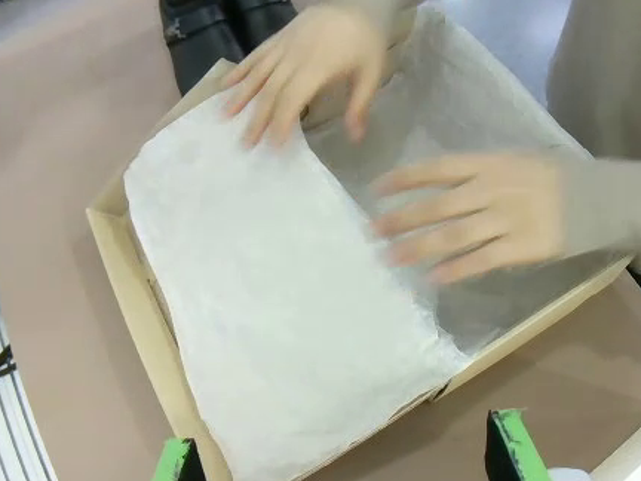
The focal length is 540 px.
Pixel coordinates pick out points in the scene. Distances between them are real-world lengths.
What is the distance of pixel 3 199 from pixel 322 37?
49.0cm

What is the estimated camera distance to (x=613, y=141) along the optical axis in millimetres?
499

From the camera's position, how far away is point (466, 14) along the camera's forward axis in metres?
1.780

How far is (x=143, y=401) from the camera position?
1.564ft

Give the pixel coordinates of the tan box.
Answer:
[123, 273]

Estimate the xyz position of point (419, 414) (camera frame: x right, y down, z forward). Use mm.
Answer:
(83, 147, 435)

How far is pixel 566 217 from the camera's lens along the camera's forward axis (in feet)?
1.050

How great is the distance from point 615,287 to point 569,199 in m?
0.196

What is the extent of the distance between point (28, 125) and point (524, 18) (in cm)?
166.9

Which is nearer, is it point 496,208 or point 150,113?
point 496,208

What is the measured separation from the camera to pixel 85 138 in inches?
25.70

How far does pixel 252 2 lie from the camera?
61.5 cm

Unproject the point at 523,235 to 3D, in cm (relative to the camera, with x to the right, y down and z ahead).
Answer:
(12.7, -0.4, 32.4)

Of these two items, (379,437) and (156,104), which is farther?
(156,104)

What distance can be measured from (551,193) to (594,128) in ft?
0.852

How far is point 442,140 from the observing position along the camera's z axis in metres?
0.538

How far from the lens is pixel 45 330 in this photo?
53.1 centimetres

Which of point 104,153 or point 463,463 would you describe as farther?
point 104,153
